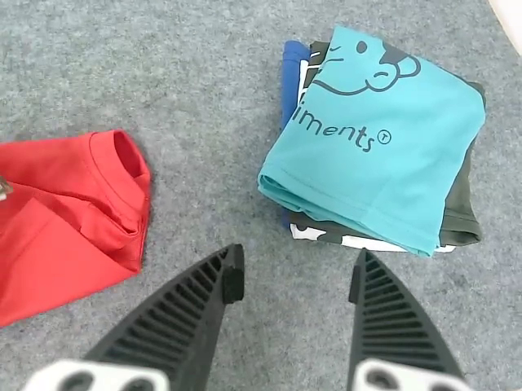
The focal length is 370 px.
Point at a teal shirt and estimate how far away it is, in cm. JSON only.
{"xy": [367, 156], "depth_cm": 28.5}
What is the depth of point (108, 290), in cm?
27.8
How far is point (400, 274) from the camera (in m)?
0.328
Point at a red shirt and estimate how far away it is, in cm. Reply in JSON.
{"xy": [75, 213], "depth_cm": 26.9}
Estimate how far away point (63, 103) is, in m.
0.310
